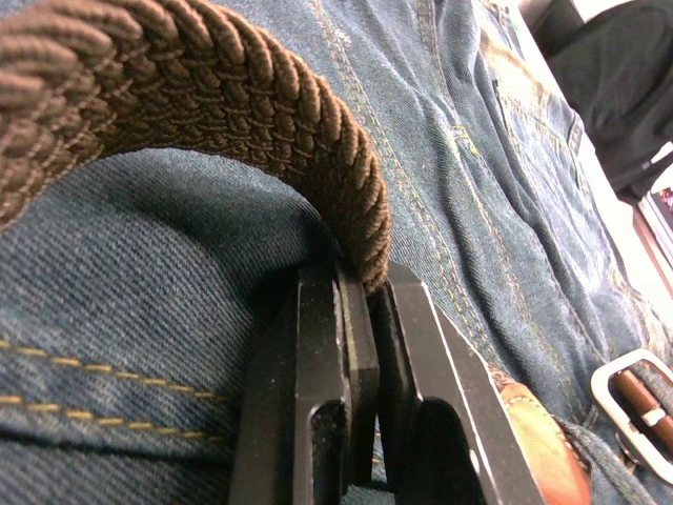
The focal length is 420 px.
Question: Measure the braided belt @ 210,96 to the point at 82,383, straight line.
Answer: roughly 4.9cm

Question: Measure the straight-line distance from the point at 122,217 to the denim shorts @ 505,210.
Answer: roughly 18.0cm

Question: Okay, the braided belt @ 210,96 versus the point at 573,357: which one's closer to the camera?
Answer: the braided belt @ 210,96

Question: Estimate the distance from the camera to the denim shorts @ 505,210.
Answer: roughly 20.4cm

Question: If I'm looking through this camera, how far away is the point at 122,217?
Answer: roughly 7.4cm

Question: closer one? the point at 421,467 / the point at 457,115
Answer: the point at 421,467

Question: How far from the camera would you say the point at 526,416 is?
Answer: roughly 11.7cm

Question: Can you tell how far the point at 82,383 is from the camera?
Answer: roughly 6.4cm

